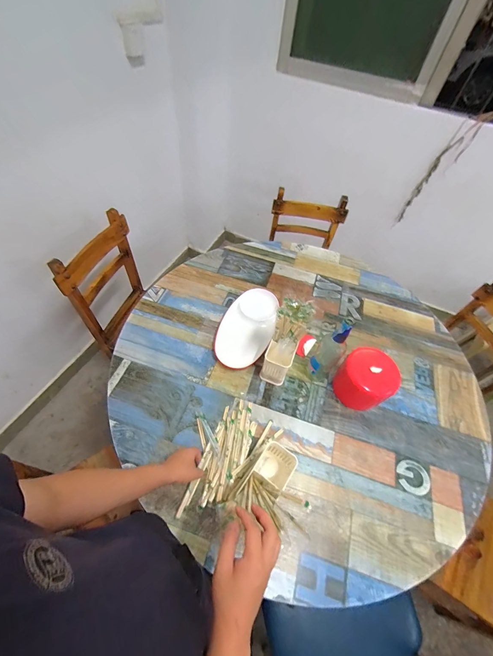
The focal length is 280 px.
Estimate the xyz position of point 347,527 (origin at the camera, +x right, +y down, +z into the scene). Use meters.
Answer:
(0.241, 0.474, 0.657)

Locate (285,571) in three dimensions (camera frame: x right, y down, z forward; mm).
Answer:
(84, 530, 601)

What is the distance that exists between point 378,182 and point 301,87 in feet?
2.291

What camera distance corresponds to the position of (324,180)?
1871 mm

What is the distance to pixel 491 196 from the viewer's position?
4.668 ft

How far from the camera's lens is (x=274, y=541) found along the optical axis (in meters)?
0.402

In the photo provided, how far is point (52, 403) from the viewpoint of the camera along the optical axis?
1.416 m

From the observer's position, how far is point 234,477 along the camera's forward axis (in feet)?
2.158

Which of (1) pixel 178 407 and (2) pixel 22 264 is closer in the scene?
(1) pixel 178 407

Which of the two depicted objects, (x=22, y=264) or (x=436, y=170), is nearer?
(x=22, y=264)

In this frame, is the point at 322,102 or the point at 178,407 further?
the point at 322,102

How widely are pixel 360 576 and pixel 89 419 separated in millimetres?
1372

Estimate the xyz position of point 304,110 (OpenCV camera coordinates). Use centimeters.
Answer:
(33.5, -126.5, 159.0)

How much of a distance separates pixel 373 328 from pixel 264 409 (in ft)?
1.699

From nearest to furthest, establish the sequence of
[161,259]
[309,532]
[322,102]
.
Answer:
[309,532]
[322,102]
[161,259]

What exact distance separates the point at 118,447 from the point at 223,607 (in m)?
0.467

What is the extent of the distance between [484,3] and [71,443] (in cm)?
255.7

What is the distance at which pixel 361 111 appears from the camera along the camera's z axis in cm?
148.3

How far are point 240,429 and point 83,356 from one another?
1.222m

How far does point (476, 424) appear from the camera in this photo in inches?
32.75

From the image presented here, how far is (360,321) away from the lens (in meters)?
1.026

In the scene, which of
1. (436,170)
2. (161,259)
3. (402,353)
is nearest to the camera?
(402,353)

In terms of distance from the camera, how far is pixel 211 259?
1.128m
